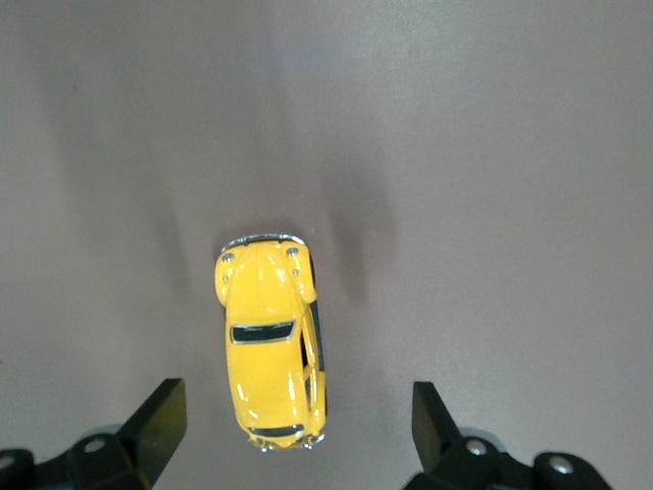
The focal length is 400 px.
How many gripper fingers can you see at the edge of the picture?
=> Two gripper fingers are visible.
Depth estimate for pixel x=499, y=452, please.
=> 10.4 cm.
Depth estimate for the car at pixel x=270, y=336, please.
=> 17.2 cm.
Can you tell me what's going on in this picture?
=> A yellow toy car sits on a plain grey surface, seen from above. Two black gripper fingers reach in from the bottom corners, with the car's rear end between them.
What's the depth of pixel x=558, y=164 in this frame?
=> 18.6 cm.
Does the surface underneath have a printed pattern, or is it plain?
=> It's plain, with no printed pattern, just some soft shadows across it.
